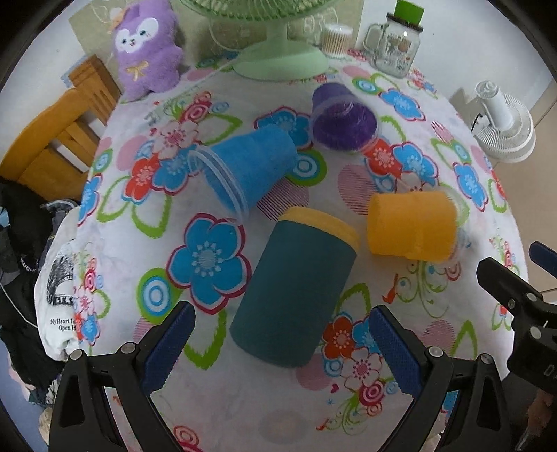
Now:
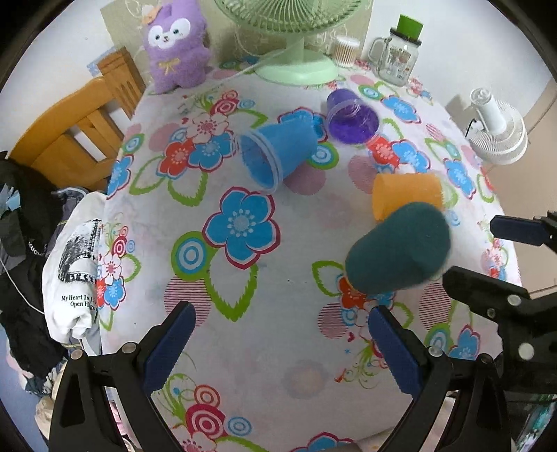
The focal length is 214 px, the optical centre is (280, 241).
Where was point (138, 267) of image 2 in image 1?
[108, 304]
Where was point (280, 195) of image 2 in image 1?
[253, 223]
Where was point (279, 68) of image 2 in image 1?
[258, 63]
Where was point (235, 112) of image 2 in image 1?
[207, 118]
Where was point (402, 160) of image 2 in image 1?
[405, 168]
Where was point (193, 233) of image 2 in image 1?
[157, 270]
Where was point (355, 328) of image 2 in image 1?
[340, 379]
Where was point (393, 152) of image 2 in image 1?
[394, 158]
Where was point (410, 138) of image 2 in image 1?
[413, 139]
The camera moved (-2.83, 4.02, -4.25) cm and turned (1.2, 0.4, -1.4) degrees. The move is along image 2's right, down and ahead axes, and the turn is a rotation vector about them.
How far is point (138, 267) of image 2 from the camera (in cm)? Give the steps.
Match in image 1: (108, 304)
Lens distortion: too large to triangulate
Estimated depth ≈ 22.0 cm
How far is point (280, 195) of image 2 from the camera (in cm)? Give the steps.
Match in image 1: (253, 223)
Lens distortion: small
With the camera's turn undone = (253, 223) rotated by (-1.2, -0.4, 1.4) degrees = (252, 227)
Parallax in y = 227 - 195 = 32 px
Pixels from centre = 227 - 241 = -14 px
Depth = (focal length × move down - pixels from centre × move ahead) / parallax = (214 × 4.02 - (-14) × (-4.25)) / 32 = (860.28 - 59.5) / 32 = 800.78 / 32 = 25.0 cm
